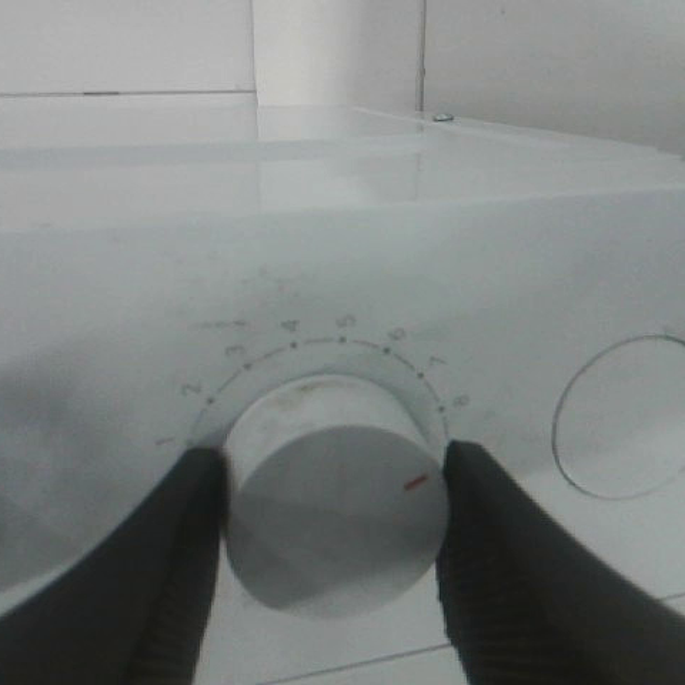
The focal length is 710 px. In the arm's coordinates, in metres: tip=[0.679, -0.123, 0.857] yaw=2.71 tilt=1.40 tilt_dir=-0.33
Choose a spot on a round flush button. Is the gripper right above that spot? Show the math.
Round flush button: at (631, 414)
Spot straight below the gripper: (324, 500)
Offset right in the picture ≈ -0.011 m (measured parallel to the ground, though from here the point appears right of the landing spot)
Offset up in the picture ≈ 0.003 m
Picture right, in the arm's axes = (cos(yaw), sin(yaw)) = (cos(2.71), sin(2.71)) = (-0.908, 0.418)
Picture up, in the arm's axes = (-sin(yaw), cos(yaw)) = (-0.418, -0.908)
Move = offset right · picture right + offset up · picture up = -0.011 · (-0.908, 0.418) + 0.003 · (-0.418, -0.908) = (0.009, -0.007) m
Target = tip + move = (0.679, -0.123) + (0.009, -0.007) = (0.688, -0.130) m
Distance to move = √(0.009² + (-0.007)²) = 0.011 m
Lined up (within 0.02 m)? 0.011 < 0.02, so yes
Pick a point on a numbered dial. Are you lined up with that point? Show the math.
Numbered dial: at (326, 550)
Spot straight below the gripper: (324, 500)
Offset right in the picture ≈ 0.010 m
Offset up in the picture ≈ -0.001 m
Picture right, in the arm's axes = (cos(yaw), sin(yaw)) = (cos(2.71), sin(2.71)) = (-0.908, 0.418)
Picture up, in the arm's axes = (-sin(yaw), cos(yaw)) = (-0.418, -0.908)
Move = offset right · picture right + offset up · picture up = 0.010 · (-0.908, 0.418) + (-0.001) · (-0.418, -0.908) = (-0.009, 0.005) m
Target = tip + move = (0.679, -0.123) + (-0.009, 0.005) = (0.670, -0.118) m
Distance to move = √((-0.009)² + 0.005²) = 0.010 m
Lined up (within 0.02 m)? 0.010 < 0.02, so yes
